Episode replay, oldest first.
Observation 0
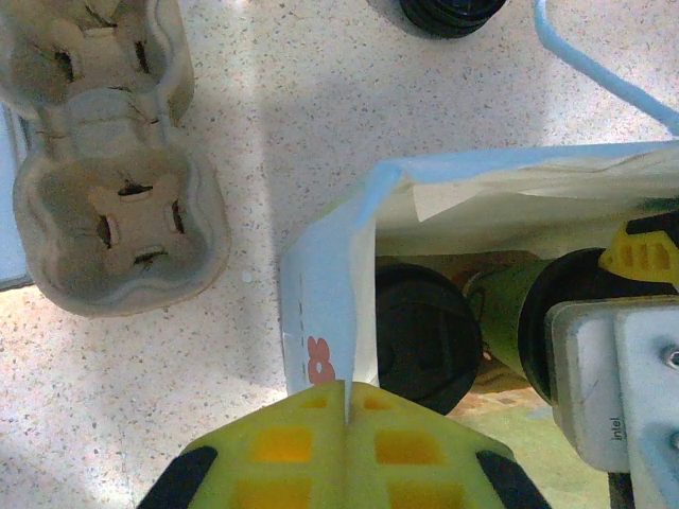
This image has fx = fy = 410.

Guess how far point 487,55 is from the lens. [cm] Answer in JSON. {"value_cm": 36.6}
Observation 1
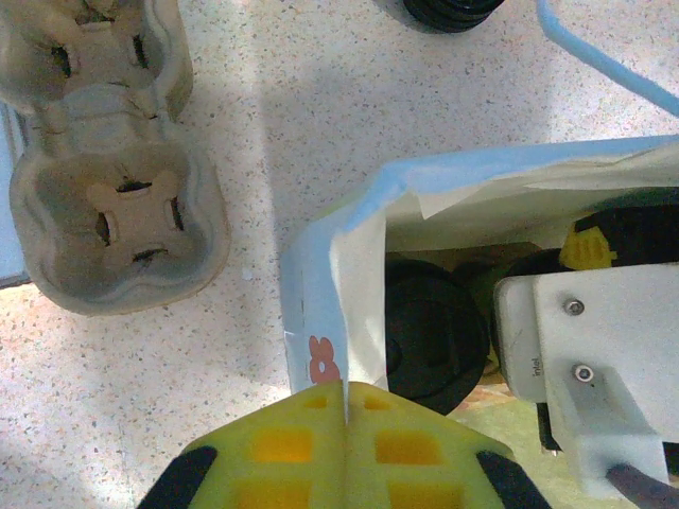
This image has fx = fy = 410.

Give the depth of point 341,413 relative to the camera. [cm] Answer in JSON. {"value_cm": 7.4}
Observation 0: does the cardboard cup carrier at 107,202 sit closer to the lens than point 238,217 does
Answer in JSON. {"value": true}
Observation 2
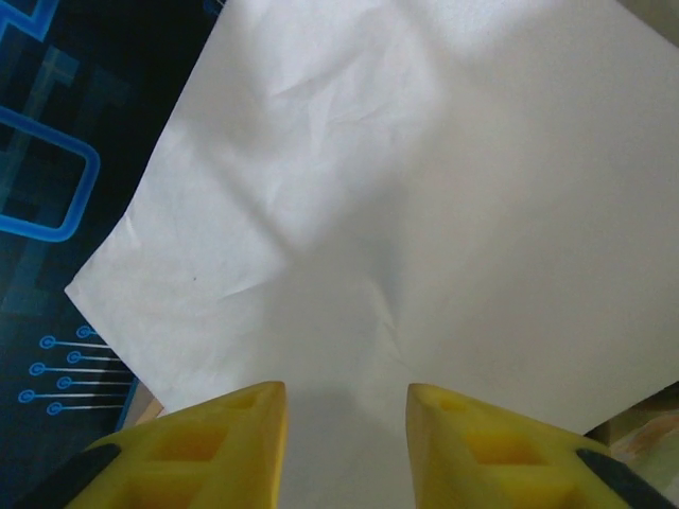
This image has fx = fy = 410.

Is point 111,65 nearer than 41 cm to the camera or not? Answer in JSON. {"value": false}
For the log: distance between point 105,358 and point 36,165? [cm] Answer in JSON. {"value_cm": 28.4}
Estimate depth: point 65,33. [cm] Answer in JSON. {"value_cm": 48.0}
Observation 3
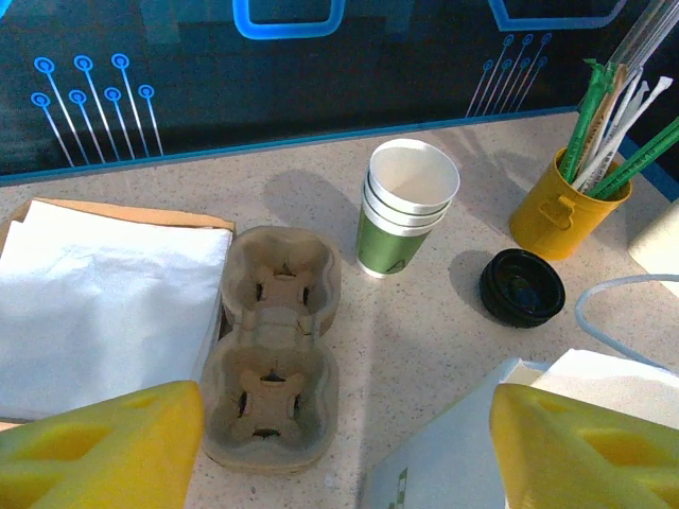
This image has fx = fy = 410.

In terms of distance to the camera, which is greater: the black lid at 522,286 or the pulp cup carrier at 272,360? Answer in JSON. {"value": "black lid"}
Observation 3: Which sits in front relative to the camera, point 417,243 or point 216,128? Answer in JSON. {"value": "point 417,243"}
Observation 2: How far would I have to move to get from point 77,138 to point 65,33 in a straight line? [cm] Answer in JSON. {"value_cm": 11.9}
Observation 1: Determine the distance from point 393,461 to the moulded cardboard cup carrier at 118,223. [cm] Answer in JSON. {"value_cm": 25.1}
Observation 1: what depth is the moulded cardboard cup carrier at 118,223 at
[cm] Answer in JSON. {"value_cm": 26.3}
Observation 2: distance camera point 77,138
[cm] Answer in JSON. {"value_cm": 51.4}
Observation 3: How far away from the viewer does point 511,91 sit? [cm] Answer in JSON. {"value_cm": 71.0}
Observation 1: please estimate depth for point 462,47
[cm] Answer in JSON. {"value_cm": 35.7}
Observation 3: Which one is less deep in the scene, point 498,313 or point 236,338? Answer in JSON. {"value": "point 236,338"}
